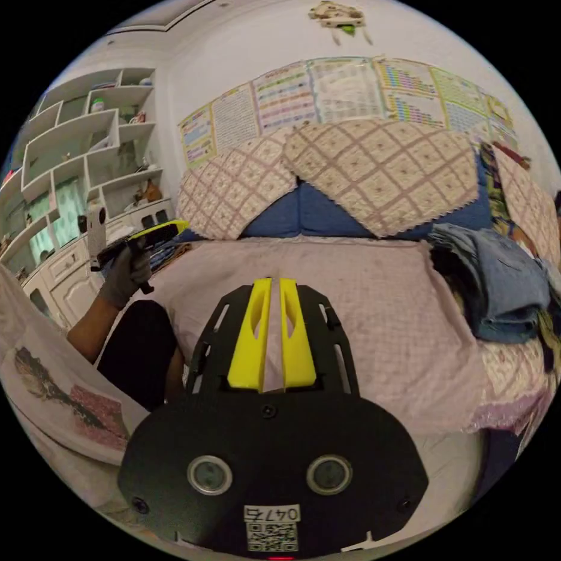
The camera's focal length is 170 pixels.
From the lens, point [177, 193] is about 1991 mm away.
The distance between the camera and point [261, 195] comes out to 1111 mm.
From where the picture was taken, point [237, 134] is about 1432 mm away.
